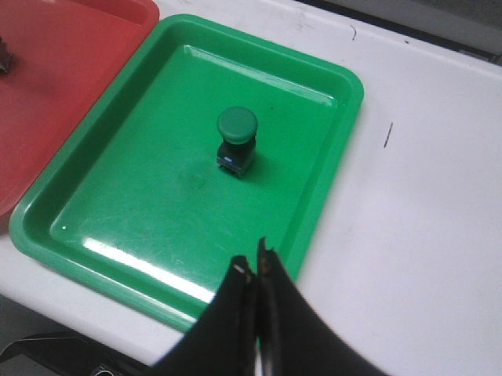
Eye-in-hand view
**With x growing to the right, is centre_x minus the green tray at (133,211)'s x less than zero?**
no

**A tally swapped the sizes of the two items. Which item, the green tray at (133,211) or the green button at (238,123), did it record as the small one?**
the green tray

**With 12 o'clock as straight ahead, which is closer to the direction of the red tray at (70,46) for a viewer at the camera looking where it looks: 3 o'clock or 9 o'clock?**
9 o'clock

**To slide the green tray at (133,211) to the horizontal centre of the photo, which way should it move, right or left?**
right

